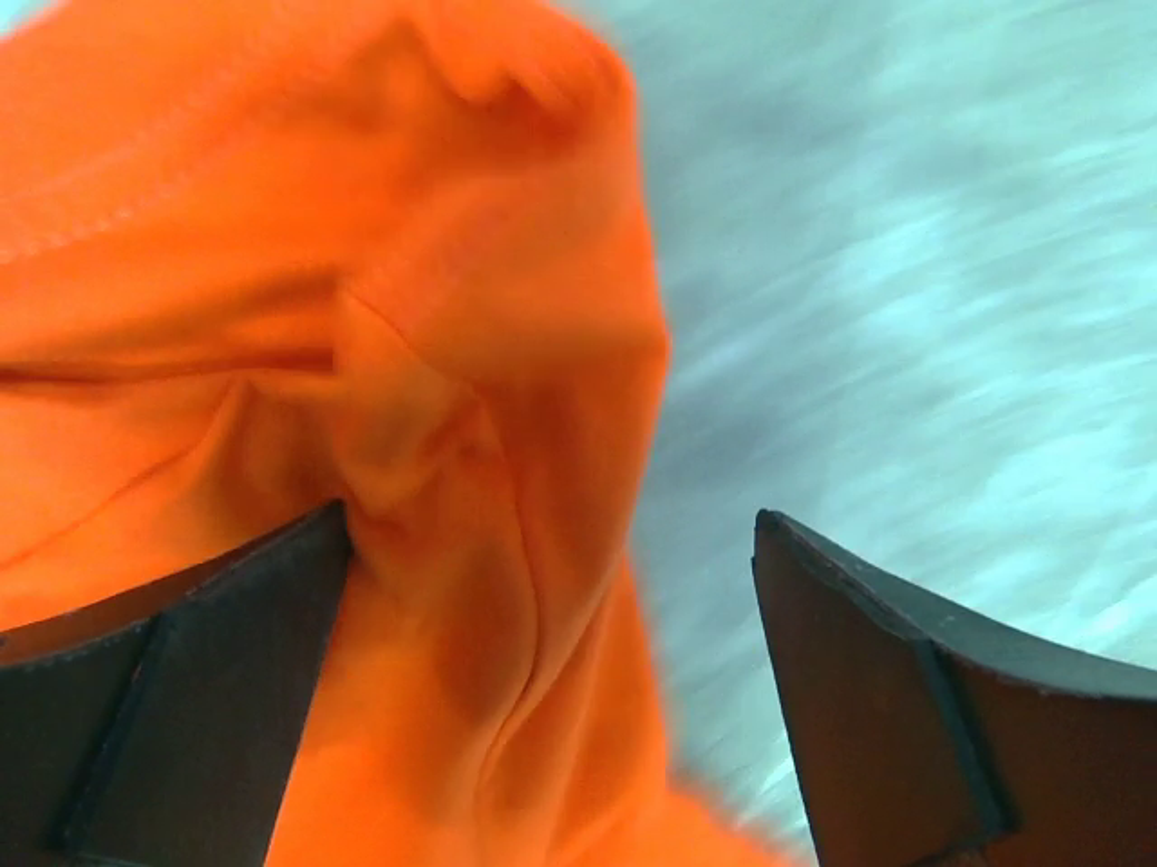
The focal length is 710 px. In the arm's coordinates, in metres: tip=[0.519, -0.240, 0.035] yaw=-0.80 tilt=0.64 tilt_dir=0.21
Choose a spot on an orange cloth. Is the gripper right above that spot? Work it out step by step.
Orange cloth: at (328, 244)
Going straight down, the gripper lands at: (545, 519)
Error right in the image ≈ -0.038 m
Error up in the image ≈ 0.057 m
Image right, in the arm's axes = (cos(yaw), sin(yaw)) = (cos(-0.80), sin(-0.80)) = (0.697, -0.717)
Image up, in the arm's axes = (-sin(yaw), cos(yaw)) = (0.717, 0.697)
Move = error right · image right + error up · image up = -0.038 · (0.697, -0.717) + 0.057 · (0.717, 0.697) = (0.014, 0.067) m
New position = tip + move = (0.519, -0.240) + (0.014, 0.067) = (0.533, -0.173) m
Distance to move = √(0.014² + 0.067²) = 0.068 m
Lined up (within 0.02 m)? 0.068 ≥ 0.02, so no
